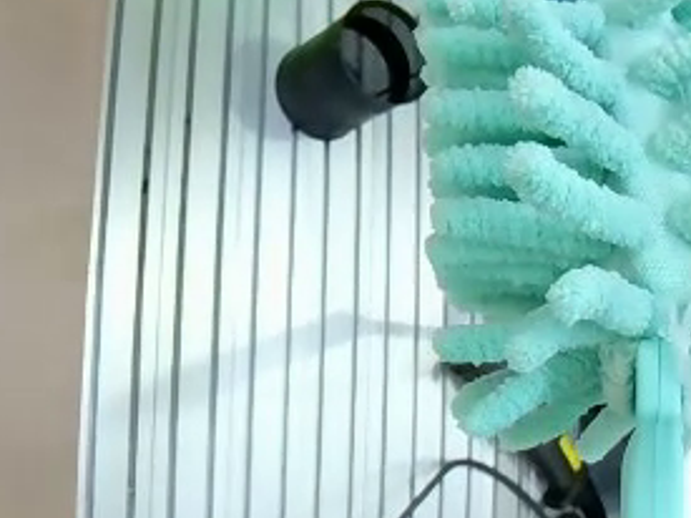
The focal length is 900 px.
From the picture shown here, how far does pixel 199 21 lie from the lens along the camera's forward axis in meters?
0.555

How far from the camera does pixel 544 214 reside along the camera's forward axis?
0.143 m

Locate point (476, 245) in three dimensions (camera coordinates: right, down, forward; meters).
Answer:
(0.022, -0.003, 0.150)

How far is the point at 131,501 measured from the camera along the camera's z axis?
0.476m

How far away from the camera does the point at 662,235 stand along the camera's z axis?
0.144 m

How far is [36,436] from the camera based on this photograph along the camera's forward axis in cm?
47.3

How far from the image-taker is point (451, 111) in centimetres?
15.6

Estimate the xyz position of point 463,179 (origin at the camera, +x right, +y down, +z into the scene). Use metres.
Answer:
(0.020, -0.014, 0.152)

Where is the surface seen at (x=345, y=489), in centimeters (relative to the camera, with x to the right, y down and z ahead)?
(0.1, 14.2, 54.8)

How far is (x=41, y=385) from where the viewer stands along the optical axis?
0.482 m

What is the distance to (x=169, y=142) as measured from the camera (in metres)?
0.535

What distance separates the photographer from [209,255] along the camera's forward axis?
0.533 m
